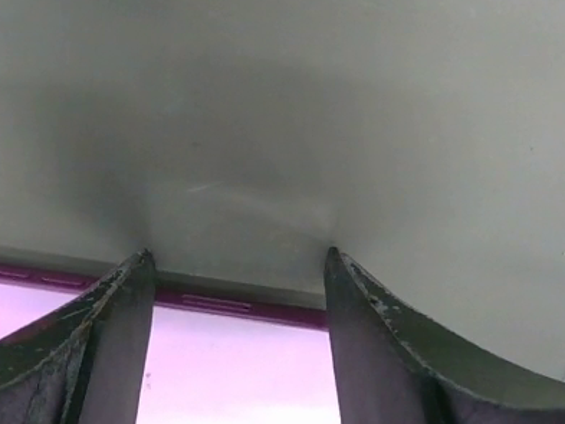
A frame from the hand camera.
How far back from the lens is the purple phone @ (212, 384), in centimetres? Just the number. 16.6
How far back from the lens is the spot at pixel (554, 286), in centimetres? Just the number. 15.7
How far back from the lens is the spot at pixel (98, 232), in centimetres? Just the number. 14.6
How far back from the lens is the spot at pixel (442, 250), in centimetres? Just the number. 15.1
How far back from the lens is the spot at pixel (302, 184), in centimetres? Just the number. 14.0
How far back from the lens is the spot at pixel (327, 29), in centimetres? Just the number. 12.3
